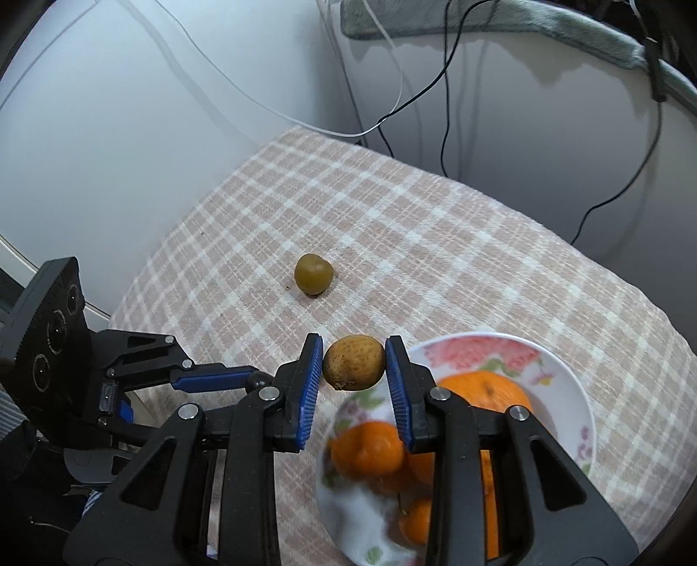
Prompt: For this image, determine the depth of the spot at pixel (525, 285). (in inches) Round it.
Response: 7 inches.

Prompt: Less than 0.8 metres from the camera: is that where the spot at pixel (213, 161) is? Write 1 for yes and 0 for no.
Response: 1

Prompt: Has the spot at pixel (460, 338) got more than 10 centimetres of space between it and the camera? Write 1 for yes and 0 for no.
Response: 1

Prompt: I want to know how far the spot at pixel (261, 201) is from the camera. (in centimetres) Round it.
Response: The depth is 32 centimetres.

